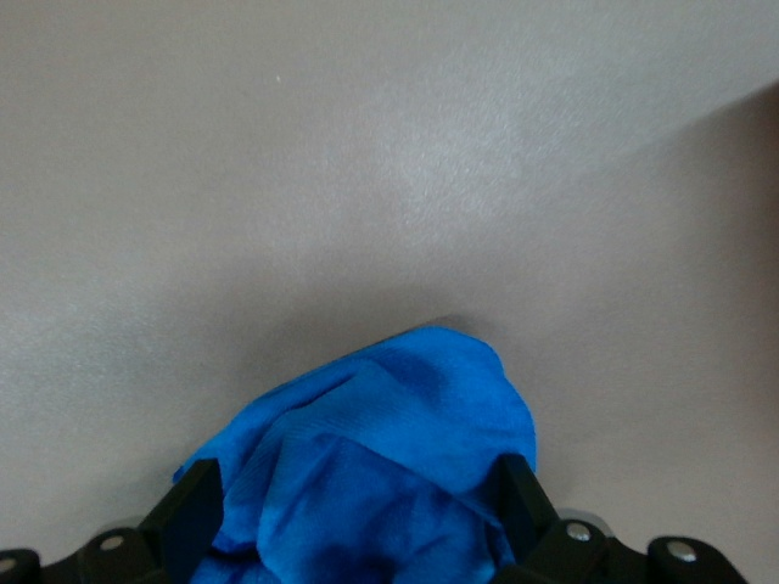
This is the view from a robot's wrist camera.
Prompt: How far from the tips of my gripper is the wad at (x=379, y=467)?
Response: 2.1 centimeters

